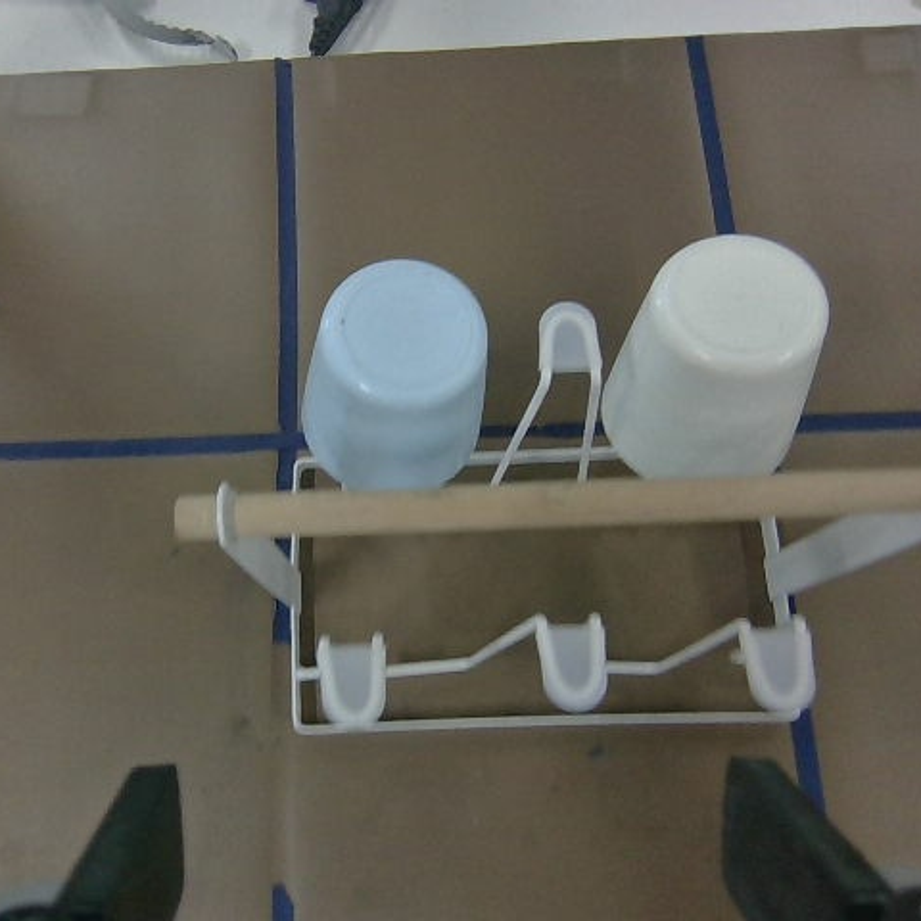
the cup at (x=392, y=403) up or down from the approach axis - up
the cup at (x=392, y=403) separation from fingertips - 15 centimeters
